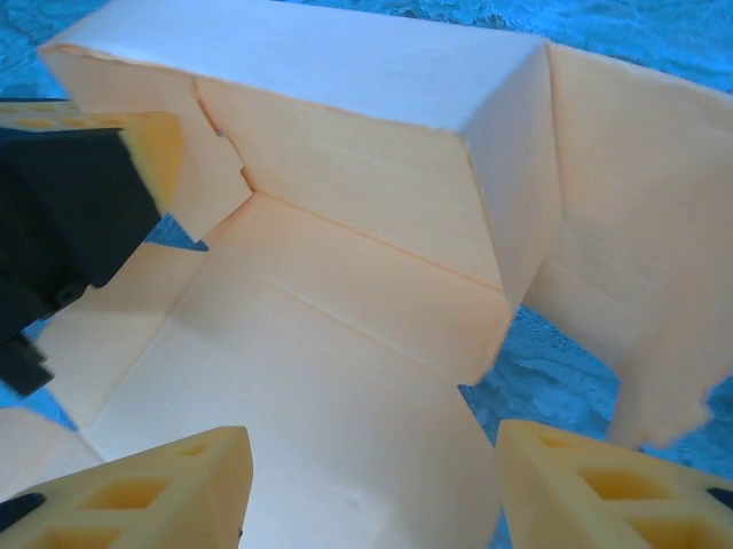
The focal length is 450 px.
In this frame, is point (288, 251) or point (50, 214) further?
point (288, 251)

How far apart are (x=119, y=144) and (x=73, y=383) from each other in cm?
11.9

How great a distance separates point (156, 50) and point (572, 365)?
0.215 metres

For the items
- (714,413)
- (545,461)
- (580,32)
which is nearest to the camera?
(545,461)

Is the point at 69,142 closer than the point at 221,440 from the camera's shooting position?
No

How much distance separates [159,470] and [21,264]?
111mm

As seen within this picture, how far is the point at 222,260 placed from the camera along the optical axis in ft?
0.736

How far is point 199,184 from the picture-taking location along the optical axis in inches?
7.88

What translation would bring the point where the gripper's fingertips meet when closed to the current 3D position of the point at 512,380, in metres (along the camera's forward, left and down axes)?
(0.129, -0.071, 0.017)

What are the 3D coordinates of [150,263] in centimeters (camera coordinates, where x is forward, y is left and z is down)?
(22.2, 10.8, -0.6)

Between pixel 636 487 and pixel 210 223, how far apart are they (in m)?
0.196

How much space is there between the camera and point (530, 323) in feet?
0.761

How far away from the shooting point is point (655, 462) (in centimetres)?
7.1

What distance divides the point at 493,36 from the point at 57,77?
0.141 meters

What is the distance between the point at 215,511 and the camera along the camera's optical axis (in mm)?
76

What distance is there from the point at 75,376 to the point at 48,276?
72mm

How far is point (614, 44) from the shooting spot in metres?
0.294

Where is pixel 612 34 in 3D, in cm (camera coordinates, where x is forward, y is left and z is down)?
(29.7, -16.4, -16.2)

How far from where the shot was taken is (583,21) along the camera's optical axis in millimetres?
307

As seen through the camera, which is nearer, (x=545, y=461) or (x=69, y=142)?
(x=545, y=461)

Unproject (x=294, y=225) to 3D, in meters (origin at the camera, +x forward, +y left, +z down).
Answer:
(0.216, 0.035, -0.024)

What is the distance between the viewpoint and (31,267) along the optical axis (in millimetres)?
146

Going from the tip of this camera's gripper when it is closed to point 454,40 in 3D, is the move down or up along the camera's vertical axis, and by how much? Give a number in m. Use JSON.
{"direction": "up", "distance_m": 0.085}

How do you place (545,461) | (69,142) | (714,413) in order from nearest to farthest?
(545,461)
(69,142)
(714,413)

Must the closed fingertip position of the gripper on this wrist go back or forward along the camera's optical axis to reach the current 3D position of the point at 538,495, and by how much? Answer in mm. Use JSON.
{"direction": "back", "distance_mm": 20}

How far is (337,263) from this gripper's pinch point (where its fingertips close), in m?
0.119

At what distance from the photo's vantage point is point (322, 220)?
212mm
